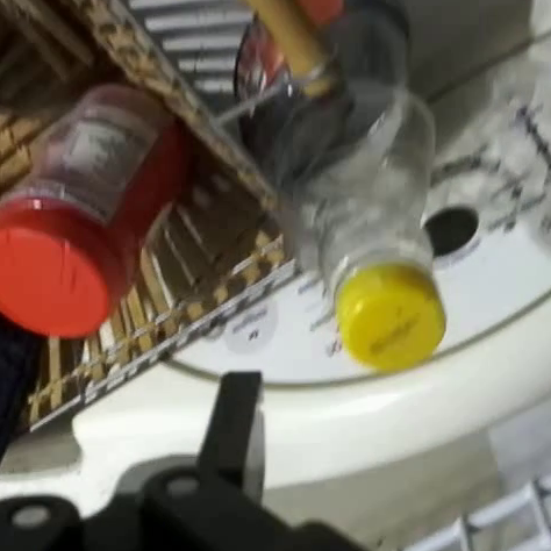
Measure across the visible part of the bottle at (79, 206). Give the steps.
Real span ≈ 6.0 cm
Endpoints: (30, 172), (140, 249)
Apparent span = √((140 − 30)² + (249 − 172)²) = 134 px
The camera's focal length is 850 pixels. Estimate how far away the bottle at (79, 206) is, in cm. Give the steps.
Depth = focal length × real span ÷ apparent span = 850 × 6.0 ÷ 134 = 38.1 cm
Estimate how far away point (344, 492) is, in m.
0.532
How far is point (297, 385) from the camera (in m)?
0.449
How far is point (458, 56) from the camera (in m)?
0.468
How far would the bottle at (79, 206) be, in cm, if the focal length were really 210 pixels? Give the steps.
Depth = focal length × real span ÷ apparent span = 210 × 6.0 ÷ 134 = 9.4 cm
